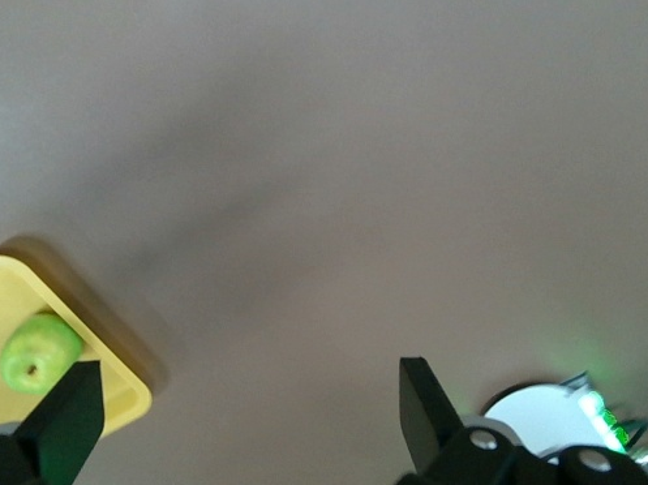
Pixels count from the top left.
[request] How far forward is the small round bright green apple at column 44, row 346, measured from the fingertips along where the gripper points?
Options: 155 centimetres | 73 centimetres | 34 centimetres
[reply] 34 centimetres
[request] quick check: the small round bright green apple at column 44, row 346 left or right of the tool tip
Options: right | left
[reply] left
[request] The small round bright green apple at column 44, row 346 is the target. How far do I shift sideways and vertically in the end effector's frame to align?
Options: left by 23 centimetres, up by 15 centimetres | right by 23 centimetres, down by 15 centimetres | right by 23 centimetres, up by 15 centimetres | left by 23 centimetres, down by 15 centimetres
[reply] left by 23 centimetres, down by 15 centimetres
